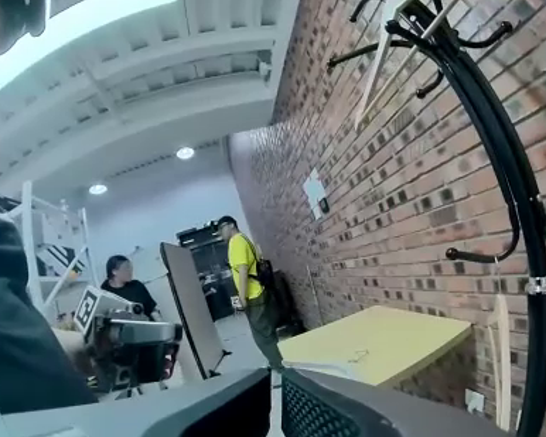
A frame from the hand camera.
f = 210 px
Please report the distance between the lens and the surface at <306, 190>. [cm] 172.3
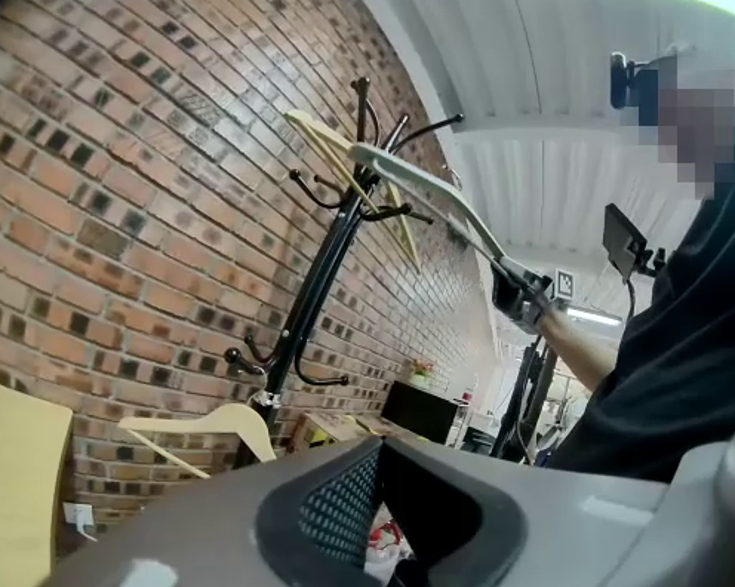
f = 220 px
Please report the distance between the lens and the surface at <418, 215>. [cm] 56.4
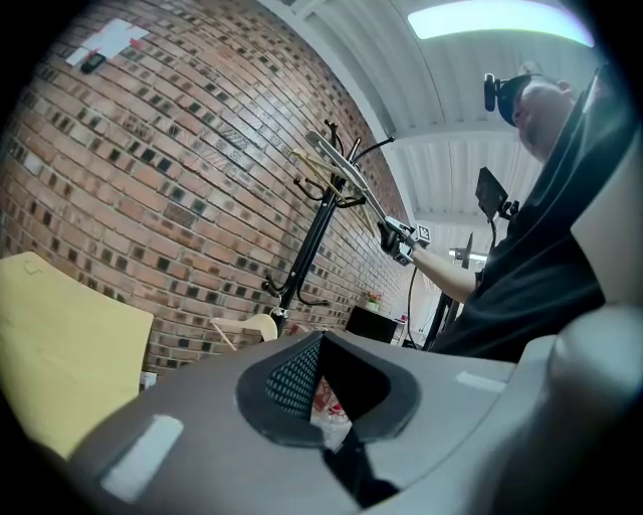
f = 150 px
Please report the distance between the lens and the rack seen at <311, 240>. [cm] 47.3
